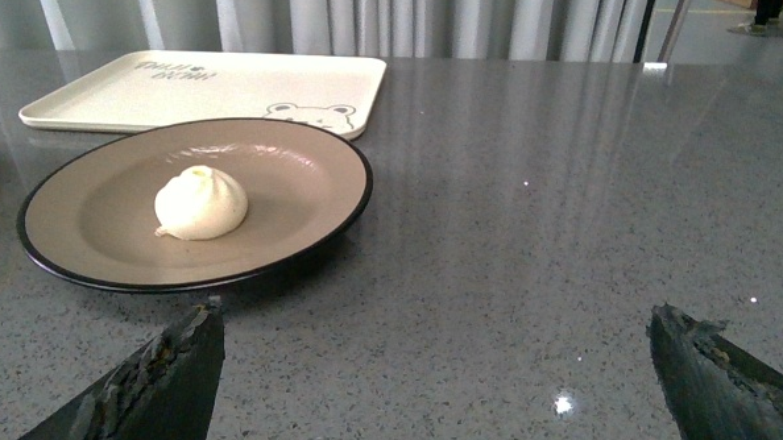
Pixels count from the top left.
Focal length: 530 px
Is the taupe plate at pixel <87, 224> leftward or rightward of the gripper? left
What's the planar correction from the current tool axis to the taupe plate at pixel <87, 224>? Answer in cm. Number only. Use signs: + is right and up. [-19.8, -11.0]
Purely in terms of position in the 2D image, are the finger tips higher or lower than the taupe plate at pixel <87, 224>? lower
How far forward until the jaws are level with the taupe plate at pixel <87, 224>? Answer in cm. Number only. 20.5
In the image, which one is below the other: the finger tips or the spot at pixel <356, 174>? the finger tips
